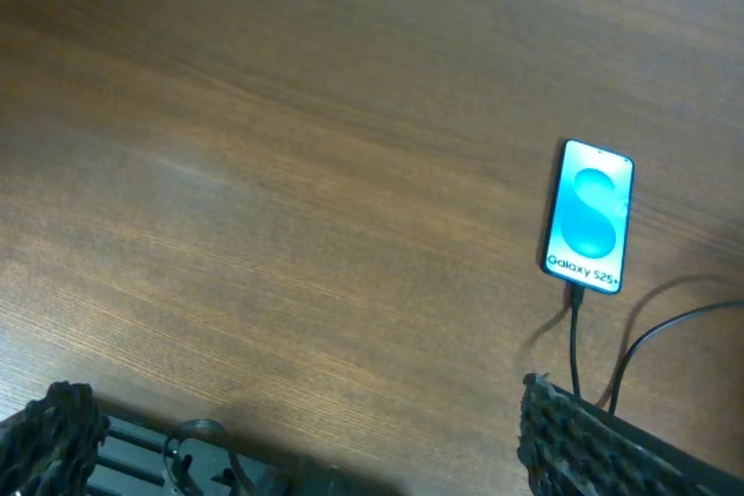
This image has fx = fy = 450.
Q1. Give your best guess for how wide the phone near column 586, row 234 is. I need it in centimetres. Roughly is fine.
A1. 8 centimetres

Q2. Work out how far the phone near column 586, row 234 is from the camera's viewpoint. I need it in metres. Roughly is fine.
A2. 0.43 metres

